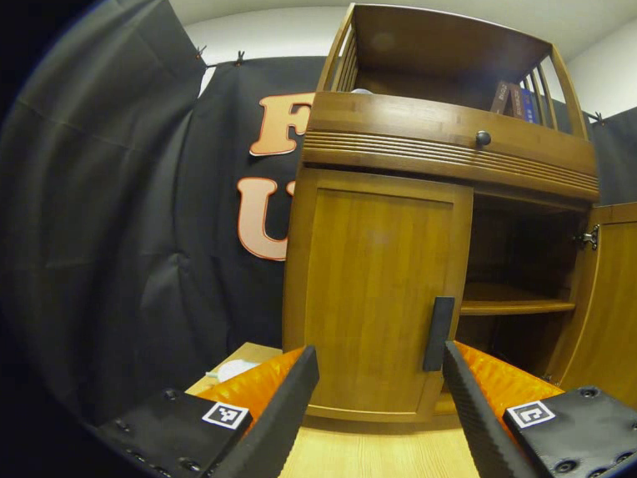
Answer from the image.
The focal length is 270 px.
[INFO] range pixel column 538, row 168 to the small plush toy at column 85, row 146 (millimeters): not in the image
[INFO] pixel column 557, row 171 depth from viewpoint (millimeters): 317
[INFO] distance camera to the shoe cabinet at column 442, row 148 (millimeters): 361
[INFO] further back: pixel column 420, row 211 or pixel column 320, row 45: pixel column 320, row 45
